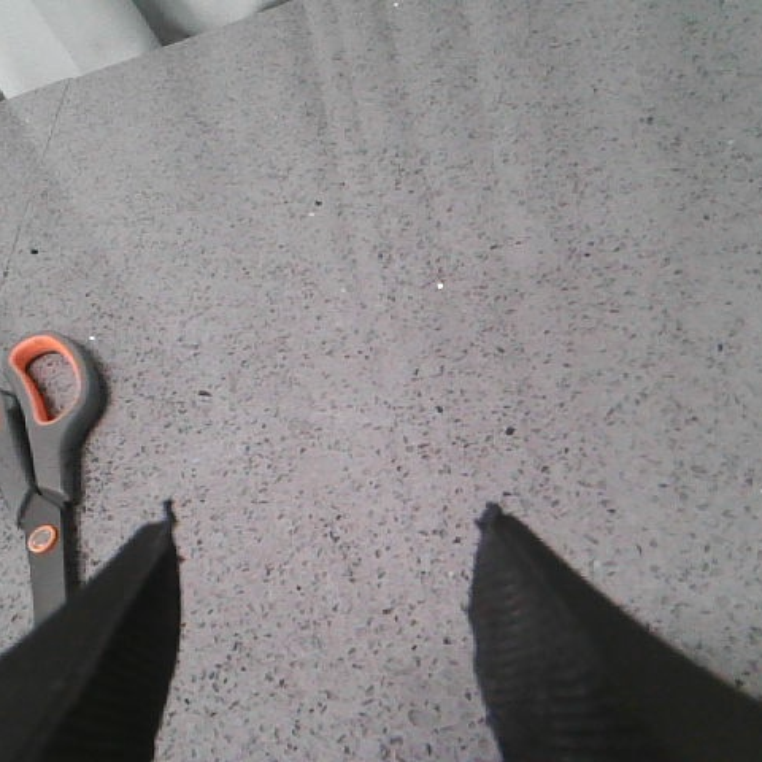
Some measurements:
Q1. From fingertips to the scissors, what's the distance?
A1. 9.4 inches.

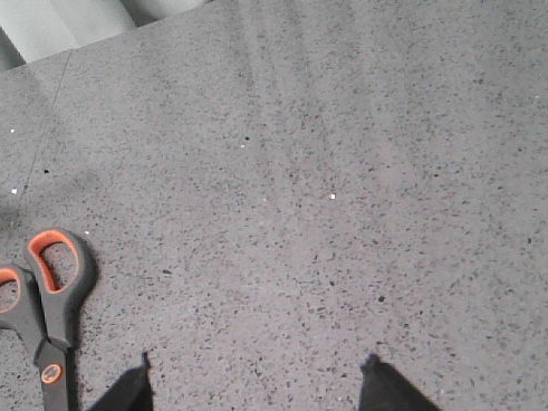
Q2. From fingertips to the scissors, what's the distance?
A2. 9.4 inches.

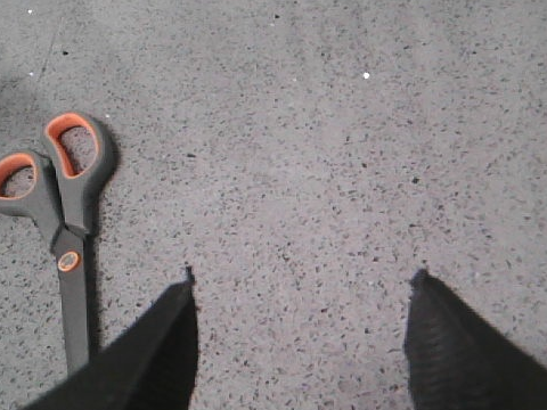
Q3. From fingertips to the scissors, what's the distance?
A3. 9.5 inches.

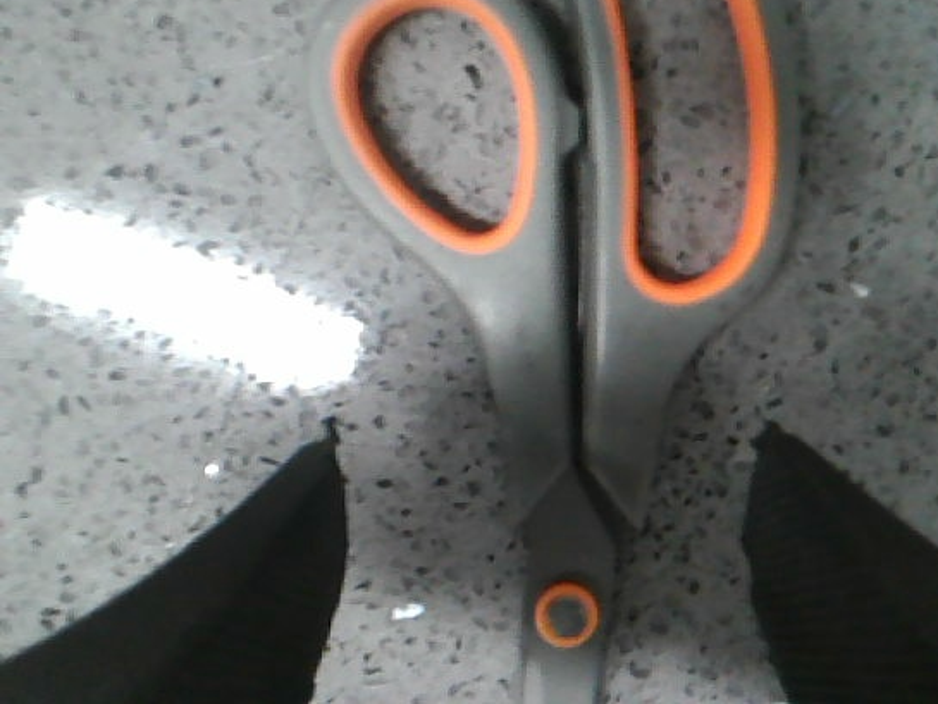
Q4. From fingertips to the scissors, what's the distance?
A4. 1.0 inches.

